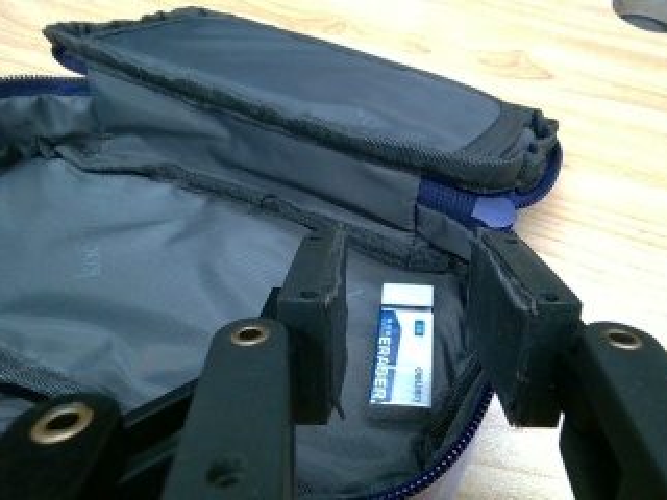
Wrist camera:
Report the depth value at the point at (78, 98). Round it. Answer in a sentence.
That's 0.20m.
quick q: the point at (194, 292) under 0.1m from the cam?
No
Tell me the distance from the viewpoint to the point at (326, 36). Round it. Tell me briefly.
About 0.26m.
Find the distance between the point at (167, 128) and the camera. Round it. Tell me briefly.
0.19m or so.
Along the viewing direction, how far away is the point at (261, 123)? Round it. Tell me briefly.
0.16m or so.
For this image, determine the depth of the point at (397, 267). Round it. Tell me briefly.
Somewhere near 0.17m.
Depth to the point at (226, 94), please. Round it. Answer in a sentence.
It's about 0.16m away.
